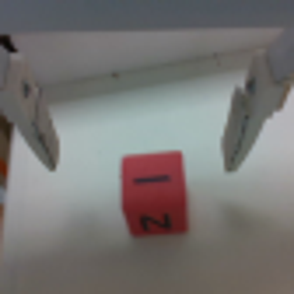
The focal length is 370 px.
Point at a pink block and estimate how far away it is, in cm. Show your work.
Location: (152, 194)
Endpoints: (151, 156), (156, 233)
Size in the image = sqrt((156 - 151)**2 + (233 - 156)**2) = 77 px
Real size ~ 4.3 cm
Distance from the camera = focal length * real size / size in the image = 370 * 4.3 / 77 = 20.7 cm
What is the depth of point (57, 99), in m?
0.281
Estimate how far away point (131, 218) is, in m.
0.195
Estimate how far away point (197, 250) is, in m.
0.208
